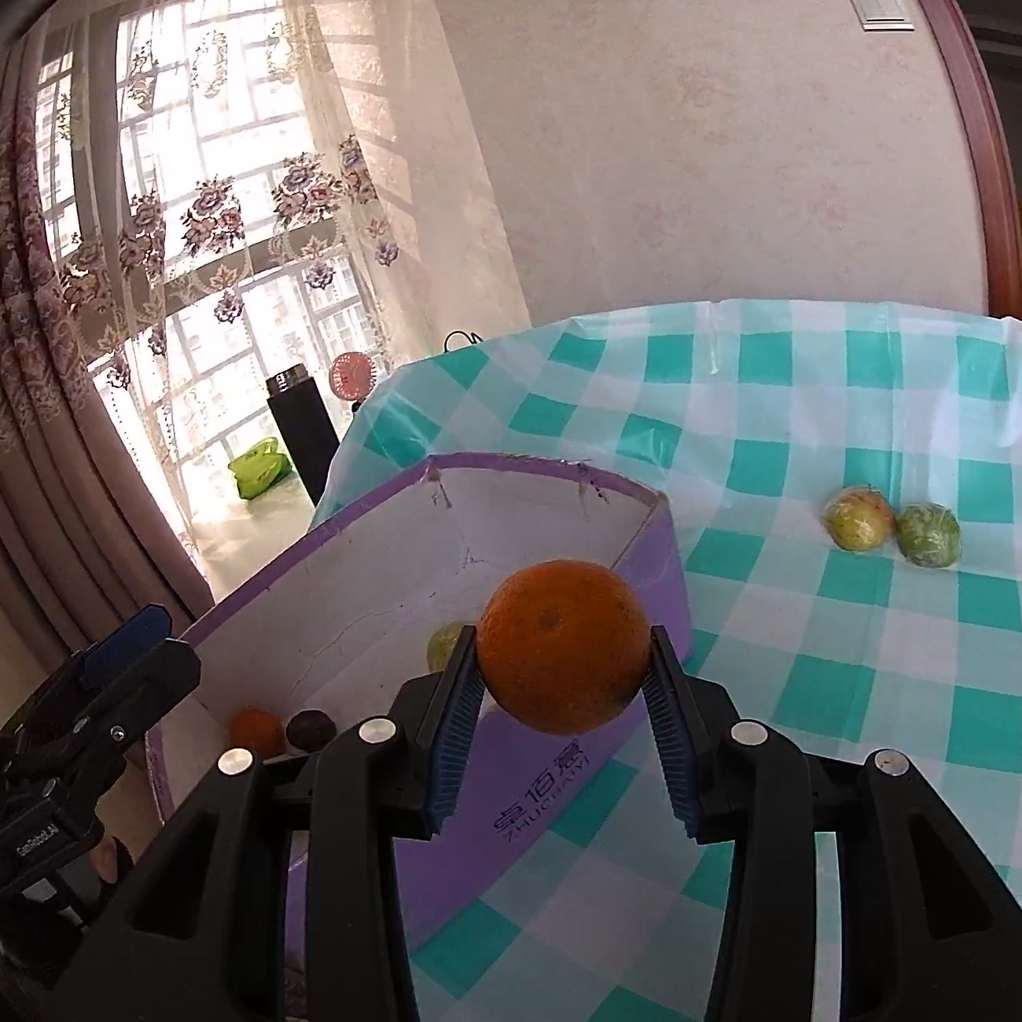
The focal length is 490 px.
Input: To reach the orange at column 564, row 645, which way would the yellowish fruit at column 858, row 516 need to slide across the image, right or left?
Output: left
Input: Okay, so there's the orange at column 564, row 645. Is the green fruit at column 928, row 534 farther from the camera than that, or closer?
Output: farther
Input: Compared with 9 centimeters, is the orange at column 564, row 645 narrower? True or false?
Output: true
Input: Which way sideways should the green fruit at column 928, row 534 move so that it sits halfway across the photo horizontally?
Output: left
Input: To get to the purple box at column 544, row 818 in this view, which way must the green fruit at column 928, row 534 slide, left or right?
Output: left
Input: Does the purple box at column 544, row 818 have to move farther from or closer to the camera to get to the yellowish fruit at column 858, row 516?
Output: farther
